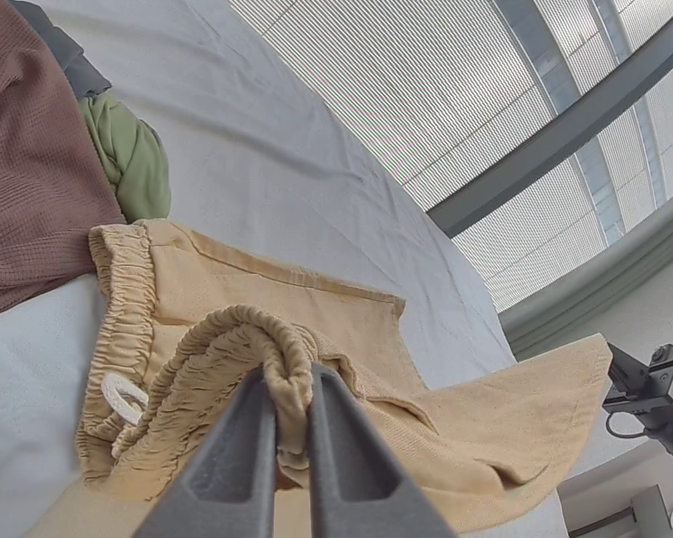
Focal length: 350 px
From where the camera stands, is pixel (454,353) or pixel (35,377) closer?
Pixel (35,377)
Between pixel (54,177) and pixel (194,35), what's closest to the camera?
Pixel (54,177)
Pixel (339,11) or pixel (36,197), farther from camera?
Pixel (339,11)
